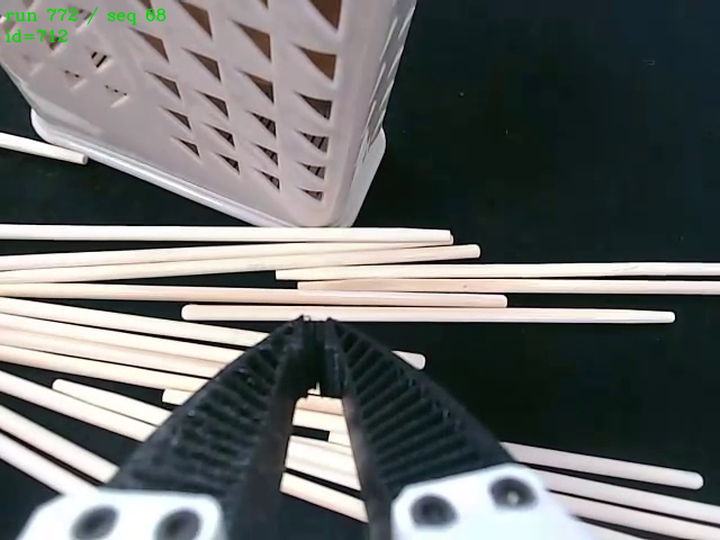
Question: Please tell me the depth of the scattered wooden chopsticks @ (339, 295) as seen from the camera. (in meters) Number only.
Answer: 0.196

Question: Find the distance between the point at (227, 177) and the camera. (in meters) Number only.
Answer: 0.189

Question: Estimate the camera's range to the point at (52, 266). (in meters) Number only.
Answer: 0.193

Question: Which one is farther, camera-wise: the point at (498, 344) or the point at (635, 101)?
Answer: point at (635, 101)

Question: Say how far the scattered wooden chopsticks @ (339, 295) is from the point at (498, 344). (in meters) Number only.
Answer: 0.064

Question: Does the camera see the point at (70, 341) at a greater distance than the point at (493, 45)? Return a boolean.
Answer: false

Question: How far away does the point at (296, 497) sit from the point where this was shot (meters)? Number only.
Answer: 0.173

